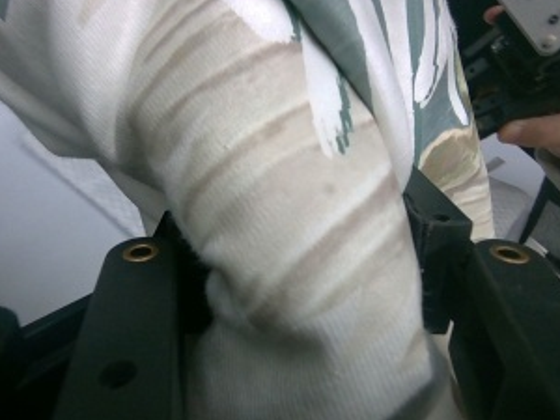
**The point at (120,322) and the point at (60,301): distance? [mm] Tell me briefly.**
Approximately 263 millimetres.

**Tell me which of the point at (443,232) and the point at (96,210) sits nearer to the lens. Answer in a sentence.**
The point at (443,232) is nearer the lens.

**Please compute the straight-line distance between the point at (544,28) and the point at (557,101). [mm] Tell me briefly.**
Somewhere around 57 millimetres.

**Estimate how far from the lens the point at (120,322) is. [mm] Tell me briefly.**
Roughly 60 millimetres from the viewpoint.

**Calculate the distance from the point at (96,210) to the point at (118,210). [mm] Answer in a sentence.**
That's roughly 17 millimetres.

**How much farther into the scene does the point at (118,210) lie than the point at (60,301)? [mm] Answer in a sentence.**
It's 43 millimetres deeper.

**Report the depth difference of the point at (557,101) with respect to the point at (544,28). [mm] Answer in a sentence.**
It's 35 millimetres farther away.

